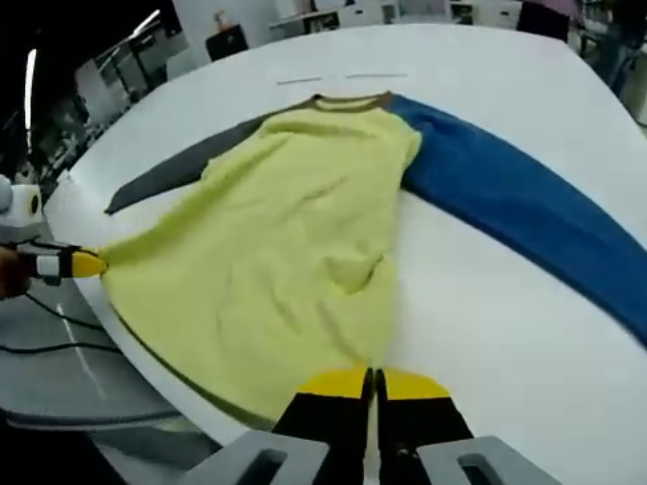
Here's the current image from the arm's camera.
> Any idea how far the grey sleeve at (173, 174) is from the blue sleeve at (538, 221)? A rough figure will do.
51 centimeters.
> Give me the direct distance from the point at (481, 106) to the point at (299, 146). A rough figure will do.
25 centimeters.
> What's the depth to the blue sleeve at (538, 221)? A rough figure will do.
18 centimeters.
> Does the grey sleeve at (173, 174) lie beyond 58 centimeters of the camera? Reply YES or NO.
NO.
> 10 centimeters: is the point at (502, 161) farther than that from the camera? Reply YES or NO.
YES.
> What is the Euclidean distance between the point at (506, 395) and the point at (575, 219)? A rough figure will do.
16 centimeters.
